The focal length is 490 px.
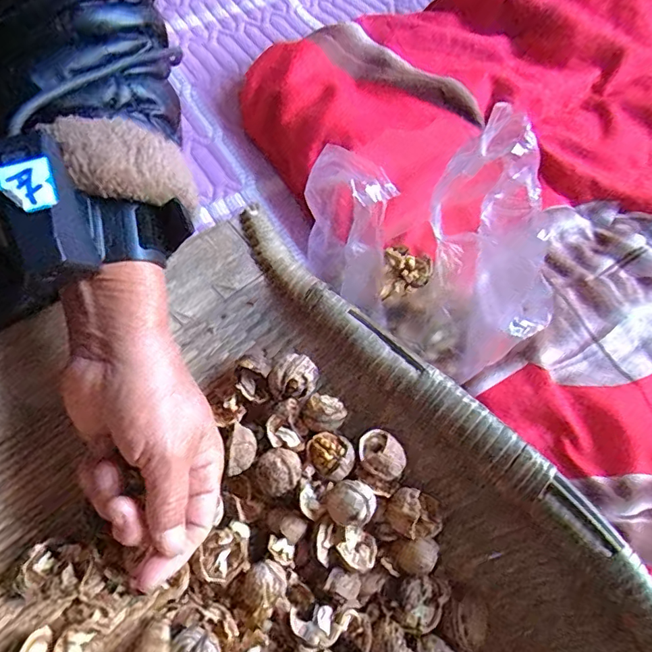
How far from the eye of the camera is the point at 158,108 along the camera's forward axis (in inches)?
11.15

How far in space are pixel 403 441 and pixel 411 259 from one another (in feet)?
0.562

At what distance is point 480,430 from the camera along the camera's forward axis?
324 mm

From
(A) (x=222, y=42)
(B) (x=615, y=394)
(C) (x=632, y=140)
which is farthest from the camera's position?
(A) (x=222, y=42)

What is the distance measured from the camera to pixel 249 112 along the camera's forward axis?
0.555m

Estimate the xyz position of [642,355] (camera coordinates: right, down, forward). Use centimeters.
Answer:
(28.5, 2.6, 44.3)

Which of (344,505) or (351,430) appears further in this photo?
(351,430)

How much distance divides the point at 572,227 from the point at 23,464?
1.704ft

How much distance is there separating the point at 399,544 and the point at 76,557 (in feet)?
0.664

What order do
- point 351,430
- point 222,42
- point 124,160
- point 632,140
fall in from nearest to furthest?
point 124,160, point 351,430, point 632,140, point 222,42

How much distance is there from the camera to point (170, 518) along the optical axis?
24.7 centimetres

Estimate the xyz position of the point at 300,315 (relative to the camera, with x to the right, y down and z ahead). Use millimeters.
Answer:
(-19, -8, 361)

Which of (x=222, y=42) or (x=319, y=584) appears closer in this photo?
(x=319, y=584)

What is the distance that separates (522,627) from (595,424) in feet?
0.539

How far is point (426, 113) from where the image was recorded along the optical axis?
51.9cm

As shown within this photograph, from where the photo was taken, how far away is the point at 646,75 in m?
0.591

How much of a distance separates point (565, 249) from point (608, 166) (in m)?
0.102

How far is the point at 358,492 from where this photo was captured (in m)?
0.310

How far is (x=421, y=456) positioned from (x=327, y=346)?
0.334 ft

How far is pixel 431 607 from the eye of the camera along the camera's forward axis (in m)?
0.344

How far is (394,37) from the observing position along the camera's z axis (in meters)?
0.584

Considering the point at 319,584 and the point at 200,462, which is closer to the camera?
the point at 200,462

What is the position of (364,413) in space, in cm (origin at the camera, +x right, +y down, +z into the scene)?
(2.7, 6.3, 35.4)
